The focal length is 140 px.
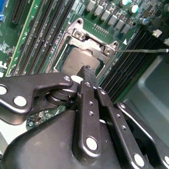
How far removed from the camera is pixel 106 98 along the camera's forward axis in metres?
0.122

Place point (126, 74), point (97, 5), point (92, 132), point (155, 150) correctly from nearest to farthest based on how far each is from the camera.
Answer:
1. point (92, 132)
2. point (155, 150)
3. point (97, 5)
4. point (126, 74)

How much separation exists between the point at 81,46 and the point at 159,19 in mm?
103

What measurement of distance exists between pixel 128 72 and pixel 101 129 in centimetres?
13.9

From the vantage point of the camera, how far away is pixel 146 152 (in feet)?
0.314

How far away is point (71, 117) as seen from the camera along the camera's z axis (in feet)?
0.266

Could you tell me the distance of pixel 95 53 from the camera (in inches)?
7.19

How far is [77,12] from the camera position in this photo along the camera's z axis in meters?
0.163

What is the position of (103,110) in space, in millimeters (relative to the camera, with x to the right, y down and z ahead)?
(14, 19, 105)

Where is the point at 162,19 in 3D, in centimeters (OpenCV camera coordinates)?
(9.8, -8.2, 17.9)

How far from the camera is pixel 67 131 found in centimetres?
7.0

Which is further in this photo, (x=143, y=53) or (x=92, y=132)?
(x=143, y=53)

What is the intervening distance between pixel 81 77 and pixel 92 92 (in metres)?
0.037

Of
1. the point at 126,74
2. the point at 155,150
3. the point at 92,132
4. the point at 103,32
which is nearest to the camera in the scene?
the point at 92,132

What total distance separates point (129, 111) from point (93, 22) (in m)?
0.115

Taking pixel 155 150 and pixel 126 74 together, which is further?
pixel 126 74

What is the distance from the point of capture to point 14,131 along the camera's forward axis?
0.064 m

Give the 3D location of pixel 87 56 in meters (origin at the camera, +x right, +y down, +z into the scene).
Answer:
(0.004, -0.036, 0.183)

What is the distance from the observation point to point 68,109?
11.6 centimetres

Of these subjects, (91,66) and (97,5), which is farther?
(91,66)

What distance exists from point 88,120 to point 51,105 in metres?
0.044

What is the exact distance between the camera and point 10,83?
2.91 inches

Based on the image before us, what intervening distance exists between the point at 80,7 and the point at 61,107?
0.485 feet
